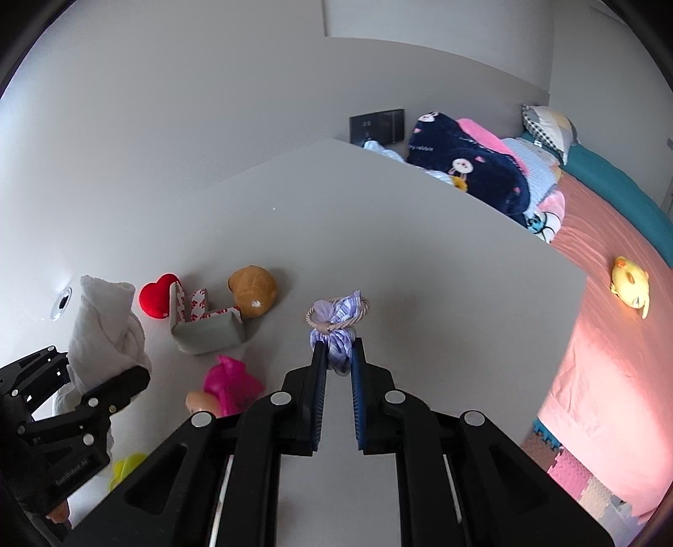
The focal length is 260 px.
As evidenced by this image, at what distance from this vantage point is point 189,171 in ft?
1.07

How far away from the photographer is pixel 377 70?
404mm

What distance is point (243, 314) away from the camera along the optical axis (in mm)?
193

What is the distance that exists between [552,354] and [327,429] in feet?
0.63

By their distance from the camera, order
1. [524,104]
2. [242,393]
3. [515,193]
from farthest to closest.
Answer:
[524,104] > [515,193] > [242,393]

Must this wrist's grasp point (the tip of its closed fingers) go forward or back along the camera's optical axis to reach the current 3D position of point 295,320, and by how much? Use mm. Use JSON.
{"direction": "forward", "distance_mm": 70}

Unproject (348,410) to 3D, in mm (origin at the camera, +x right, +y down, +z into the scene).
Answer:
(7, 81, 154)

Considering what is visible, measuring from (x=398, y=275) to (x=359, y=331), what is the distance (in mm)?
65

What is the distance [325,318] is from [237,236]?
0.19 m

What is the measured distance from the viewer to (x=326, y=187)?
0.33 m

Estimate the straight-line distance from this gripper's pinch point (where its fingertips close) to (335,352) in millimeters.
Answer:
12

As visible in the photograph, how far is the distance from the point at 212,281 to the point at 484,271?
26.4 centimetres

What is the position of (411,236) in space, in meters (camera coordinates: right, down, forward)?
(0.075, -0.050, 0.255)

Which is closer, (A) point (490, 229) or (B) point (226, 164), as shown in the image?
(A) point (490, 229)

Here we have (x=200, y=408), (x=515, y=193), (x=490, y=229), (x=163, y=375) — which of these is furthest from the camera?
(x=515, y=193)

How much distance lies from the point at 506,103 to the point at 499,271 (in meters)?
1.26

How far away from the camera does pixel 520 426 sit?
0.423 ft

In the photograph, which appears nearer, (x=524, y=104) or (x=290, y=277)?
(x=290, y=277)

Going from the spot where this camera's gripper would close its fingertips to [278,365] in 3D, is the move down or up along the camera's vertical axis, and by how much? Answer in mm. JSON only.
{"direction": "down", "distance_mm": 22}

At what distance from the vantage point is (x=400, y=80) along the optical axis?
0.45m

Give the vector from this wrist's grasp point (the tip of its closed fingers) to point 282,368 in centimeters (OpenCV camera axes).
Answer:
(-4.1, 2.3, 4.5)

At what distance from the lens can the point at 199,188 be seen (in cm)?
35.7

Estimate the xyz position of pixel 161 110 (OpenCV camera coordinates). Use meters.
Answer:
(-0.250, -0.246, 0.236)

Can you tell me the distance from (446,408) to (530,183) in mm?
778

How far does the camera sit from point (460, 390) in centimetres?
15.4

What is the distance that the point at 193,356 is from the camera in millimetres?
181

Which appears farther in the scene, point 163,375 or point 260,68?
point 260,68
